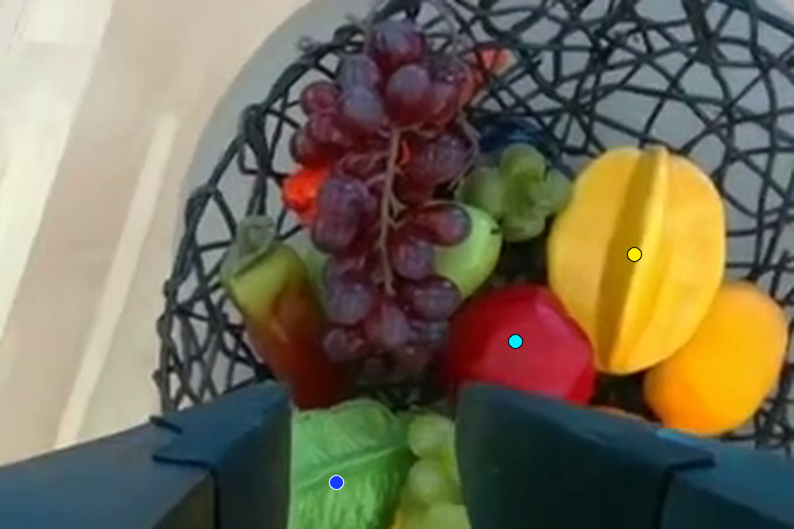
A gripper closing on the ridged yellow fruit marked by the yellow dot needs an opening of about 72 millimetres.
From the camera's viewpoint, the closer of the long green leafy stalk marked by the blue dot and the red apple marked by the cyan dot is the long green leafy stalk.
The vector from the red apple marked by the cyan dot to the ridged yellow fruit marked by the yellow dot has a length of 63 millimetres.
